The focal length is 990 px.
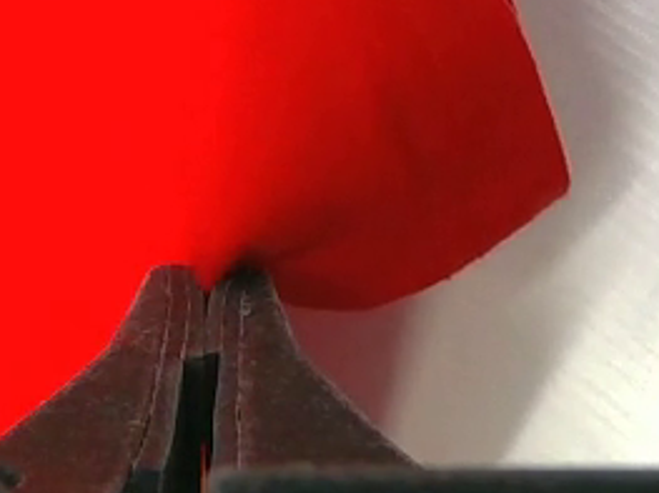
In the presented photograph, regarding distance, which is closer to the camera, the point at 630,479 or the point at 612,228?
the point at 630,479

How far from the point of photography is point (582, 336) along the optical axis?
20.3cm

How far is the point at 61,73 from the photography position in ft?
0.774

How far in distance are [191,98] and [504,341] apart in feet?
0.286

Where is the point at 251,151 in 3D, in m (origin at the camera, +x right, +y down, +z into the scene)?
(-0.017, -0.021, 0.217)

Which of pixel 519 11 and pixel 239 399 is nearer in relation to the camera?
pixel 239 399

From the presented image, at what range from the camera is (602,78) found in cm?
18.7

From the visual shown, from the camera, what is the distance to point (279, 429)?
3.38 inches

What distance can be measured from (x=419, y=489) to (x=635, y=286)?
0.561ft

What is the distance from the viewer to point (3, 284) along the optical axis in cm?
26.0

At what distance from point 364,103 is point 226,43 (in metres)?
0.036

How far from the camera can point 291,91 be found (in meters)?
0.209

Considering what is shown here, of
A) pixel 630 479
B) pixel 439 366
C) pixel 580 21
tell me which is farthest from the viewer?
pixel 439 366

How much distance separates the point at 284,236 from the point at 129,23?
2.47 inches

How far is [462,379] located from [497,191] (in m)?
0.042

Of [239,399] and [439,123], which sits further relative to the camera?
[439,123]

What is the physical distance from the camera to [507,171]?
199 mm

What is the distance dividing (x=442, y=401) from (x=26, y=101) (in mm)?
125

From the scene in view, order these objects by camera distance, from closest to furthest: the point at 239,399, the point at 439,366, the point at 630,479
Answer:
the point at 630,479
the point at 239,399
the point at 439,366

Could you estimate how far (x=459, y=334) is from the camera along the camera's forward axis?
0.213 meters

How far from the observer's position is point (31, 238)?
0.253m

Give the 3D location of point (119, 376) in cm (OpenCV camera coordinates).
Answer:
(-2.1, 1.3, 9.8)

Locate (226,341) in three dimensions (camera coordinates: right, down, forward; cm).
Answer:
(-1.1, 1.0, 10.9)
